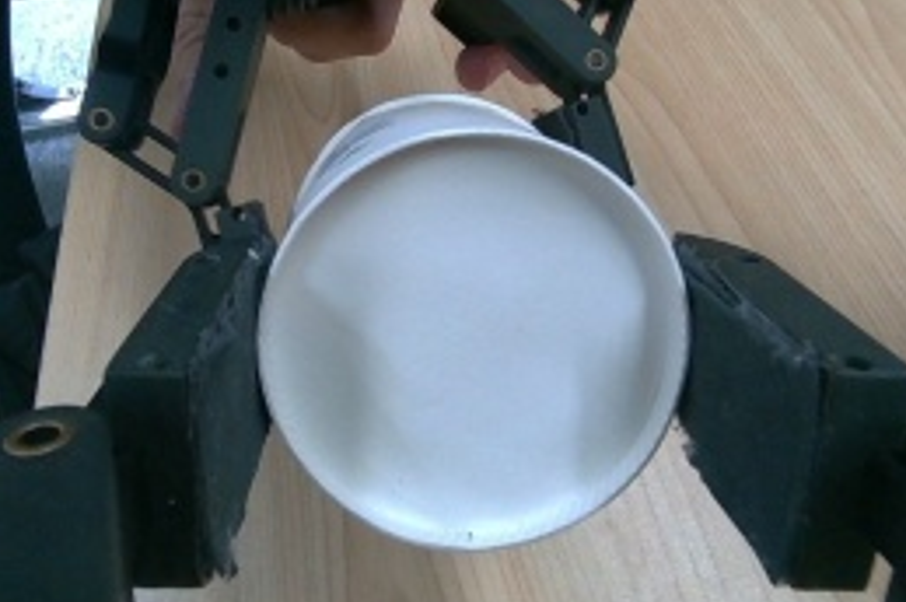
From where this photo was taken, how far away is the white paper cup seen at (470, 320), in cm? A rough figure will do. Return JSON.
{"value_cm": 9}
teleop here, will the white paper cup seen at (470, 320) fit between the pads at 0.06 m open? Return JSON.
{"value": true}
